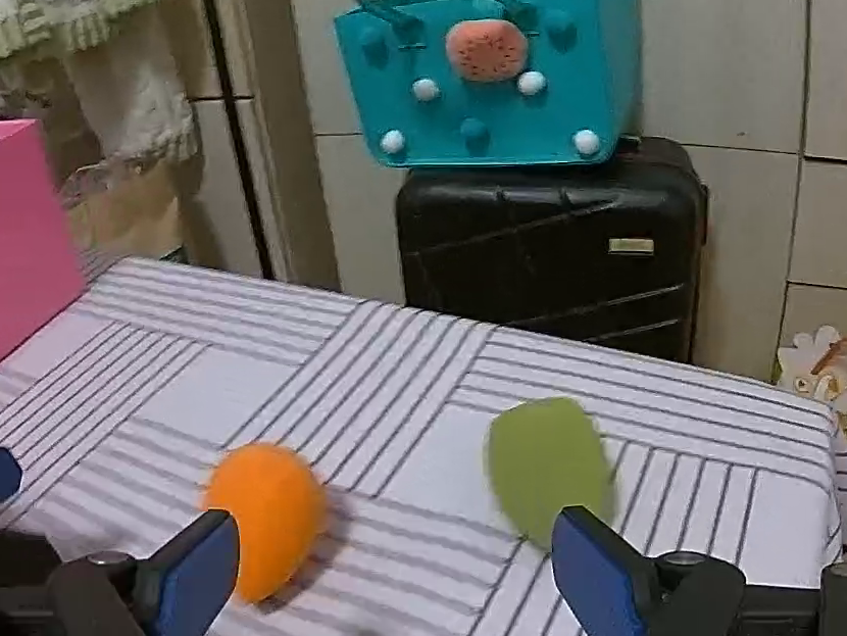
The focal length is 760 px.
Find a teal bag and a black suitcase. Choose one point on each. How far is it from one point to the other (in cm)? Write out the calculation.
Teal bag: at (485, 63), depth ≈ 72.5 cm
Black suitcase: at (551, 244), depth ≈ 79.7 cm
Difference across the image ≈ 19.1 cm
Depth difference = 79.7 - 72.5 = 7.2 cm
Straight-line distance = √(difference across the image² + depth difference²) = √(19.1² + 7.2²) = 20.4 cm
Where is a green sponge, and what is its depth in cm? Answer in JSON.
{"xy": [547, 469], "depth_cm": 22.0}
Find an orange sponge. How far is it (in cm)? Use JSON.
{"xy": [267, 502], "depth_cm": 21.8}
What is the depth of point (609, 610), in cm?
11.4
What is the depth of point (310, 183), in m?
1.373
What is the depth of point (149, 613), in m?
0.094
